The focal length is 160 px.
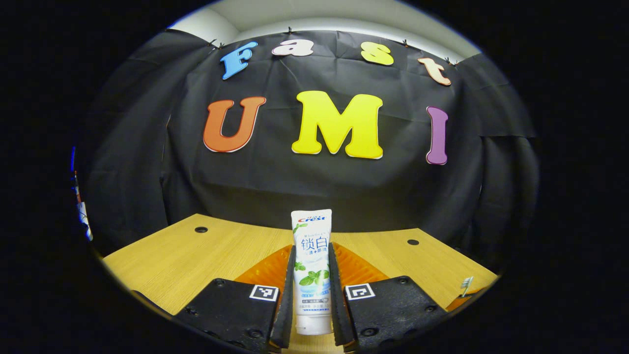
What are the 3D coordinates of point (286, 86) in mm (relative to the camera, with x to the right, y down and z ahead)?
(-111, -446, 548)

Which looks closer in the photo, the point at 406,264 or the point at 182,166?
the point at 406,264

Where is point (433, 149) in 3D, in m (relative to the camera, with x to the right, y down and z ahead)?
(0.515, -0.149, 0.511)

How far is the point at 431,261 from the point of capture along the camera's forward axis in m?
0.309

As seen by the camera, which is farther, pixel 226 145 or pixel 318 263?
pixel 226 145

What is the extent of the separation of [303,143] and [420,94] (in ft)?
2.086

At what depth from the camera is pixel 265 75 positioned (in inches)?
21.56

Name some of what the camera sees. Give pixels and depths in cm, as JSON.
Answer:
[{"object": "toothpaste", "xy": [311, 268], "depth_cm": 9.3}]

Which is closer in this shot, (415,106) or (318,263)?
(318,263)

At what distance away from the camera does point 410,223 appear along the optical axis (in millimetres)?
572

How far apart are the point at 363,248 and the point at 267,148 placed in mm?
516

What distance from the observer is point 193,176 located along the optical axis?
0.548 meters

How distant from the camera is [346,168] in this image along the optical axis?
55.1 cm

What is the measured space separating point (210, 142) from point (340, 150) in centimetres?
54.1

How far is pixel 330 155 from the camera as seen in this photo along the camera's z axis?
55.2 cm

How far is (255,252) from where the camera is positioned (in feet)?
1.211

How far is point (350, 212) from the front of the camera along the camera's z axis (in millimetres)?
566

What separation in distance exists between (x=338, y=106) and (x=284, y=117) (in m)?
0.212
